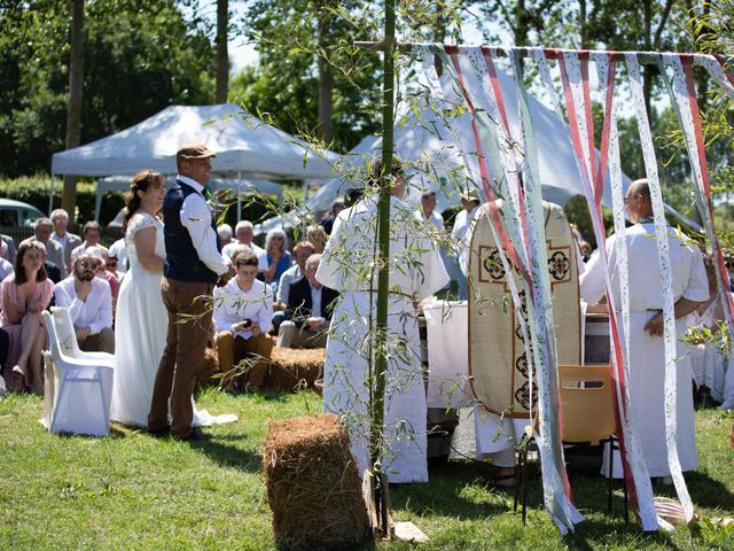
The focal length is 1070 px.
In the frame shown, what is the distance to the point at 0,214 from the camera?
26.2 m

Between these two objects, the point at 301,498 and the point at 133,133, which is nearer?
the point at 301,498

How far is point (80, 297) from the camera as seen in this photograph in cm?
960

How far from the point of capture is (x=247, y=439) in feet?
24.6

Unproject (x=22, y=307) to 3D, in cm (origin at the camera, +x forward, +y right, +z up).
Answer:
(959, -309, -28)

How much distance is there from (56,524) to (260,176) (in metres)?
13.2

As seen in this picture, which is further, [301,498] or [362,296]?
[362,296]

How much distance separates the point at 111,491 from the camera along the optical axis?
5.84 metres

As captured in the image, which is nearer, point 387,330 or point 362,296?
point 387,330

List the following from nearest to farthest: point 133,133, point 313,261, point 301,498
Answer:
1. point 301,498
2. point 313,261
3. point 133,133

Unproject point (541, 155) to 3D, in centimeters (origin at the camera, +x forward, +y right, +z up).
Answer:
(1634, 267, 183)

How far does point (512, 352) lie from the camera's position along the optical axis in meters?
6.24

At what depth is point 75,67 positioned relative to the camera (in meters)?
19.9

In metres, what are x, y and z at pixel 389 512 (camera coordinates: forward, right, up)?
(5.09, 0.11, -1.13)

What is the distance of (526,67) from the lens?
27031mm

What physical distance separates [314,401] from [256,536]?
4086 millimetres

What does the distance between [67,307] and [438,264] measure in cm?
453

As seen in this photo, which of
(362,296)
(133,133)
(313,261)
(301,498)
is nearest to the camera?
(301,498)

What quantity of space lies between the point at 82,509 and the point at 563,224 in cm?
309

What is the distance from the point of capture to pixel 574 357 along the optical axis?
6.30 m

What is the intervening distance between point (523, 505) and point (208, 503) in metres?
1.66

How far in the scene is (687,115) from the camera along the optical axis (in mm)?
5328

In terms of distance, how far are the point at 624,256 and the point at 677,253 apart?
112 cm
